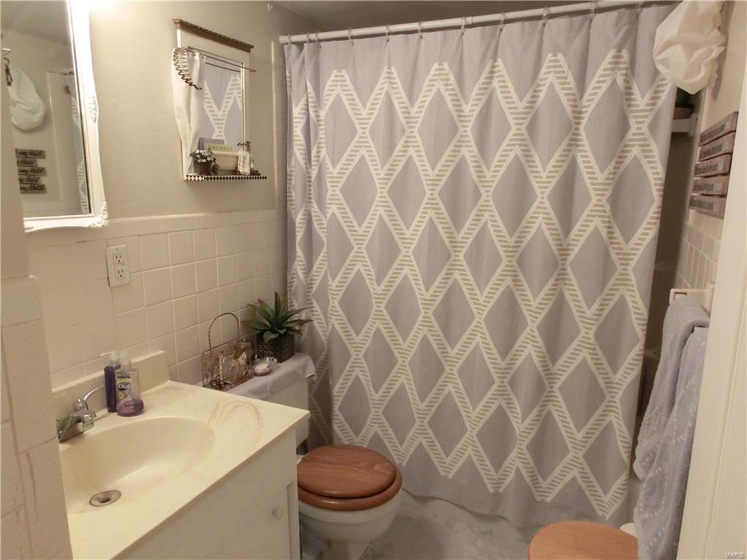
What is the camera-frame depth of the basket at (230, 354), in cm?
180.5
